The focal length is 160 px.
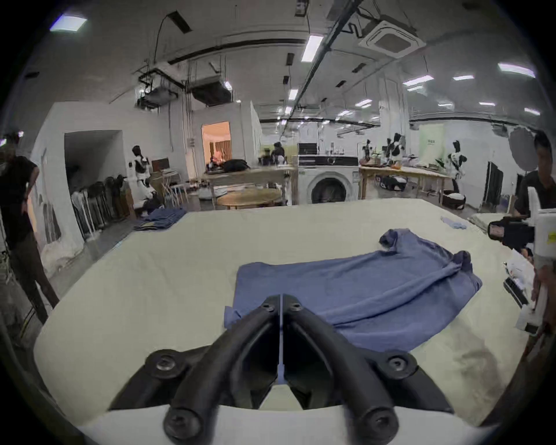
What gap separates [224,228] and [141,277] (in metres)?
0.39

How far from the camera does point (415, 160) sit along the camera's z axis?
3.27 meters

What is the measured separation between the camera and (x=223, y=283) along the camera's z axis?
0.37m

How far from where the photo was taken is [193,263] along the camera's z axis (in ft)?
1.46

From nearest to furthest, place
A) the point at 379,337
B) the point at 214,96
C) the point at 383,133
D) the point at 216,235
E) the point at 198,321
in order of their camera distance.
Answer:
the point at 379,337, the point at 198,321, the point at 216,235, the point at 214,96, the point at 383,133

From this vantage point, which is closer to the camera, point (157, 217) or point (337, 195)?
point (157, 217)

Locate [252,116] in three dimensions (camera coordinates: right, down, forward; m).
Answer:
(-0.992, -4.106, 5.488)

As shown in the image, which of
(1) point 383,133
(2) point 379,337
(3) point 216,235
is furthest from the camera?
(1) point 383,133

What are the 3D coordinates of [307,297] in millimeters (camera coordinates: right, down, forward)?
(61, 155, 314)

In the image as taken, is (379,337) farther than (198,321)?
No

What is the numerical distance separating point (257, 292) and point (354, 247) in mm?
329

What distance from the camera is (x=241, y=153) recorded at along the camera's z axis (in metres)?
5.79

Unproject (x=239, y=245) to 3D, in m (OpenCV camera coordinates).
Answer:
(-0.133, 0.076, 0.544)

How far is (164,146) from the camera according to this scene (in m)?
4.49

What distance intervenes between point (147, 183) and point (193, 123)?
3849 millimetres

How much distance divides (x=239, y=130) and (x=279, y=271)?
6.33 metres

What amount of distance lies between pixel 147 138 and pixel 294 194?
209.83 inches

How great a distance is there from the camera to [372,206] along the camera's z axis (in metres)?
0.86

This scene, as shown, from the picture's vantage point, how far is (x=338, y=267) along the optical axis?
390mm

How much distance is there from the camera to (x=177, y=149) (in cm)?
478.8

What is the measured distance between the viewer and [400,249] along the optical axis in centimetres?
41.1

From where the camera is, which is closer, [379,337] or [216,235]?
[379,337]

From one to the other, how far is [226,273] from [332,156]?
52.53 inches
